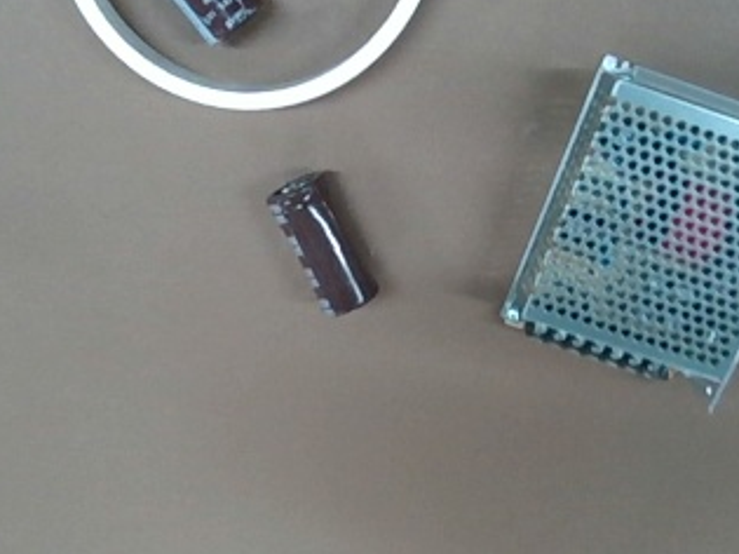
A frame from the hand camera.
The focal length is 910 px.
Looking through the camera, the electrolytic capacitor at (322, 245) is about 41 cm away.
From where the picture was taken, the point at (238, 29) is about 40 cm away.
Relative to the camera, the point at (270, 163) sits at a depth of 42 cm.
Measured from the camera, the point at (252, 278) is 44 cm away.
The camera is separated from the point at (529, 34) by 40 cm.
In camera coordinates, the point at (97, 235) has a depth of 44 cm.
